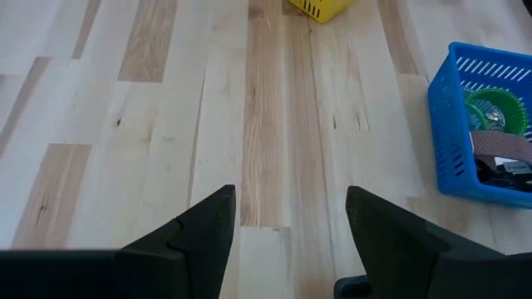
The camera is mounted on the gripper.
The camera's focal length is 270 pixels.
Operator: Which side would I find the blue basket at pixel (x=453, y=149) on relative to my fingers, left or right?
[a] left [b] right
Robot: b
Operator: How far away does the brownish bar sit from the point where this was shot?
[a] 8.6 in [b] 4.9 in [c] 2.8 in
Robot: a
Operator: how far ahead of the gripper tips is the blue basket along its axis
[a] 10.5 in [b] 22.8 in [c] 4.8 in
Robot: c
Operator: Measure the sideways offset of the brownish bar from the jaws.
[a] 7.1 in to the right [b] 7.1 in to the left
Robot: a
